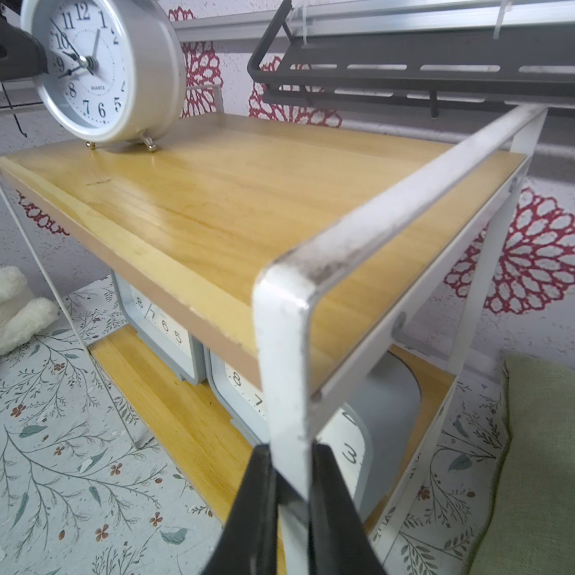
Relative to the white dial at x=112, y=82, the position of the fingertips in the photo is lower.
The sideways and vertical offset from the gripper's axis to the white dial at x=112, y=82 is 0.114 metres left and 0.102 metres up.
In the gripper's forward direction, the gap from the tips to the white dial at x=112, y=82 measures 0.166 metres.
